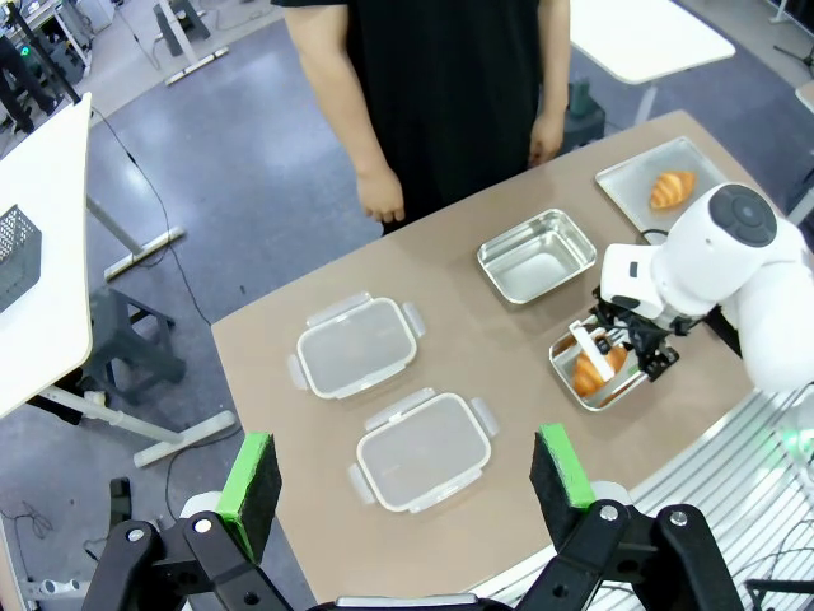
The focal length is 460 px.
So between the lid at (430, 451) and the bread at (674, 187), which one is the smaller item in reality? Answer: the bread
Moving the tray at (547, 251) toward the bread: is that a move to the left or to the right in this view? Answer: right
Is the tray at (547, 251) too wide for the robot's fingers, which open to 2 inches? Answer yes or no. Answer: yes
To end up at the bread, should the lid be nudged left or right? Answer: right
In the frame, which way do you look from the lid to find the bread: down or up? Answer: up
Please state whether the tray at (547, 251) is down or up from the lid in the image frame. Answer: up
